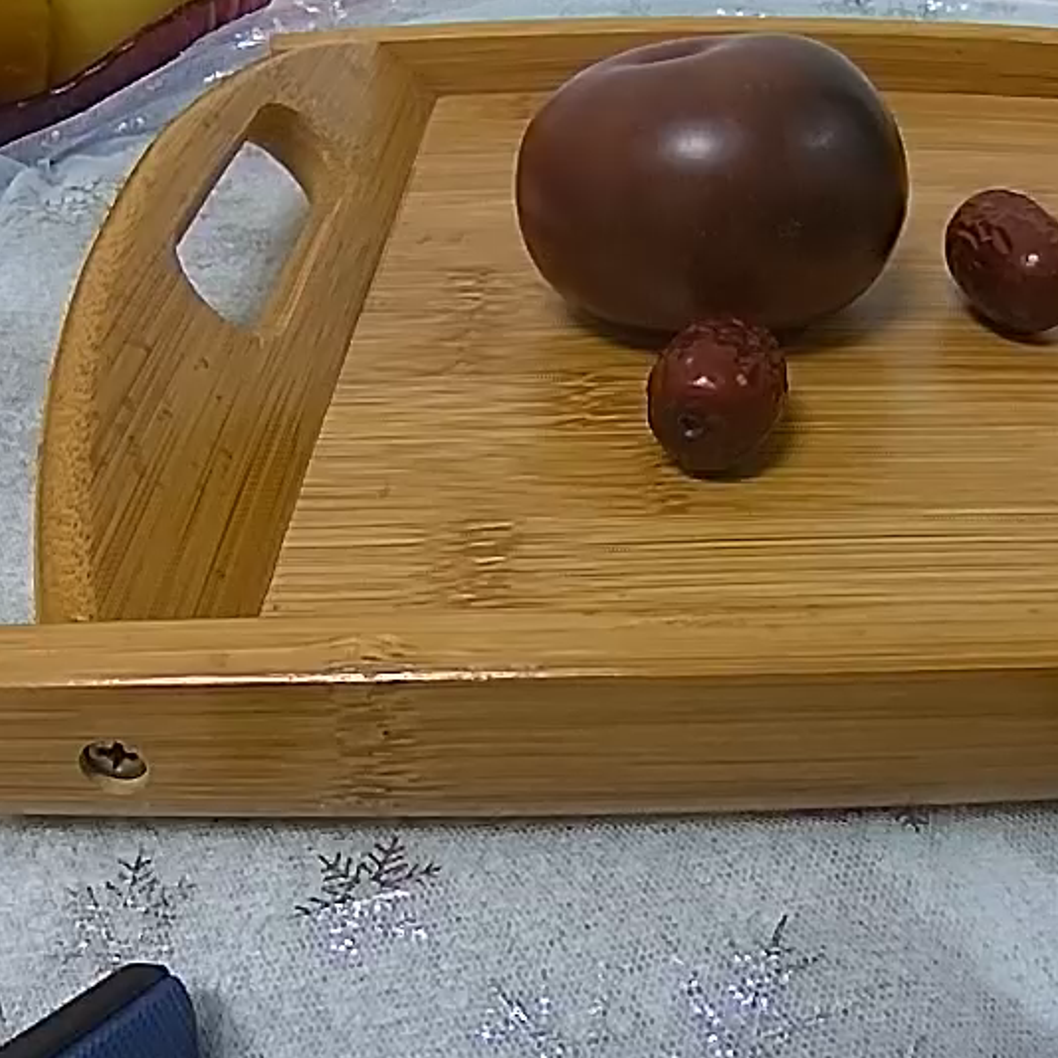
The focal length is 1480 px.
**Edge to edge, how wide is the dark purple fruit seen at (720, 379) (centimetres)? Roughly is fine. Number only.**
2

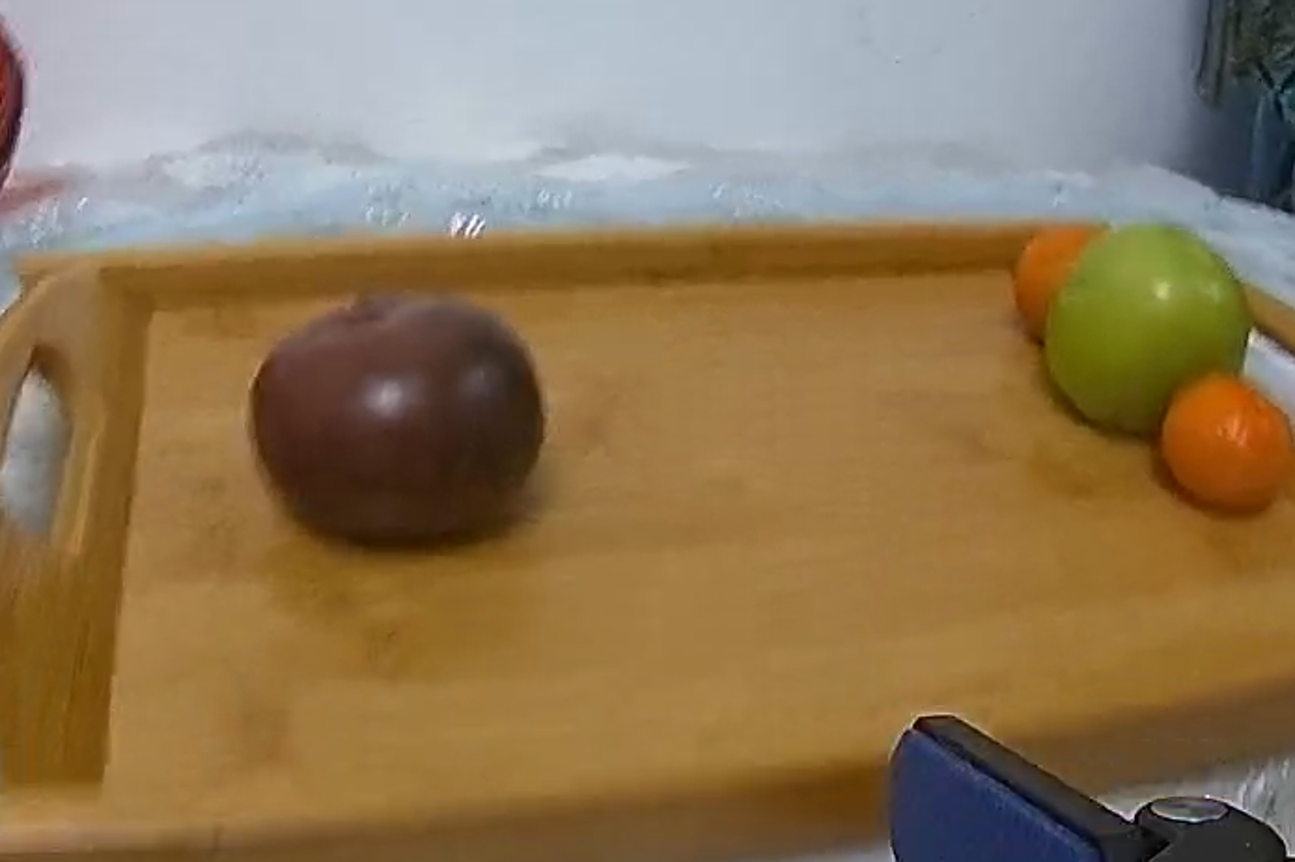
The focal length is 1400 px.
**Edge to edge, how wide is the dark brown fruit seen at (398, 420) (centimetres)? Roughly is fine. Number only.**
6

